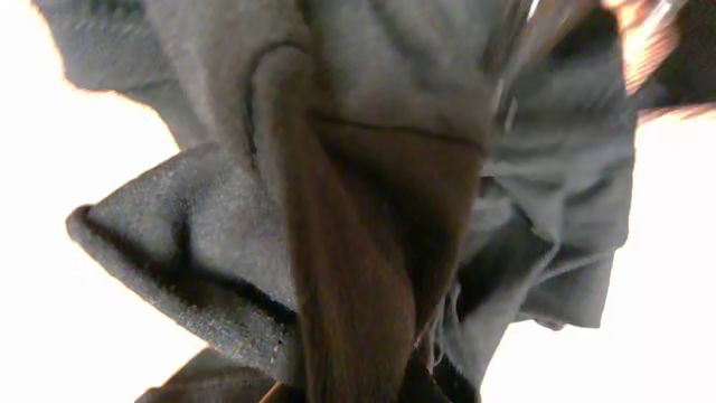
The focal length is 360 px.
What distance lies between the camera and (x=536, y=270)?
0.504 ft

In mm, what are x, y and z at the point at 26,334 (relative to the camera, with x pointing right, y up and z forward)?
(-269, -107, 291)

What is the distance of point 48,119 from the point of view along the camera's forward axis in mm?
232

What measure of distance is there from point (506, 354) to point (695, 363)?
0.087 m

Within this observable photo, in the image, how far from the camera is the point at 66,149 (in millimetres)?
235

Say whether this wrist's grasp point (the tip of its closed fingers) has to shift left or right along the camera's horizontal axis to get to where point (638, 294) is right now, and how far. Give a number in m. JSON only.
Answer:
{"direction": "right", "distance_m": 0.137}

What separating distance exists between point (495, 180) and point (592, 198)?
4.2 centimetres

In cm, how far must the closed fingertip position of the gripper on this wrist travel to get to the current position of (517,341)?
13.9

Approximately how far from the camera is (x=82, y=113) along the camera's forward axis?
0.225 metres

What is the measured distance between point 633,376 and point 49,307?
39.1cm

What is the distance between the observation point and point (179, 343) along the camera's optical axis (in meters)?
0.253

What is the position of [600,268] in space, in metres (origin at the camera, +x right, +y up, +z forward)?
(0.106, -0.029, 0.158)

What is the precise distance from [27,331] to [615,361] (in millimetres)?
414

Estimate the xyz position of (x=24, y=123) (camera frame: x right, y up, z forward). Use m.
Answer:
(-0.221, 0.052, 0.238)

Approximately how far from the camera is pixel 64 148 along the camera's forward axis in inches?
9.26

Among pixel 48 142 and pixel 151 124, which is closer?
pixel 151 124

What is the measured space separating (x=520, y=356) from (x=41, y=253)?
13.07 inches

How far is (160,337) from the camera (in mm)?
256

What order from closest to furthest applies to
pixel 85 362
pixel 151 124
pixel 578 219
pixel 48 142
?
pixel 578 219, pixel 151 124, pixel 48 142, pixel 85 362

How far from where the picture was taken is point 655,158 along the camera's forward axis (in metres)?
0.157

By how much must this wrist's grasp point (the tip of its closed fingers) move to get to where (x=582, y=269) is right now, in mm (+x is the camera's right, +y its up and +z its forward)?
(100, 4, 65)

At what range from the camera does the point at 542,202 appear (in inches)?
5.95

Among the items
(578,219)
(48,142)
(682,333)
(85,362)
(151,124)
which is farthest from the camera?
(85,362)

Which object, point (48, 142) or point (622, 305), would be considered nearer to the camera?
point (622, 305)

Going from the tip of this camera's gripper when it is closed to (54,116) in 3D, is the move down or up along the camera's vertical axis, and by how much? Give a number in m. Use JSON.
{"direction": "up", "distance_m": 0.088}

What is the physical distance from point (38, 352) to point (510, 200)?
37.5 centimetres

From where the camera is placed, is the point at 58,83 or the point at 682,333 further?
the point at 58,83
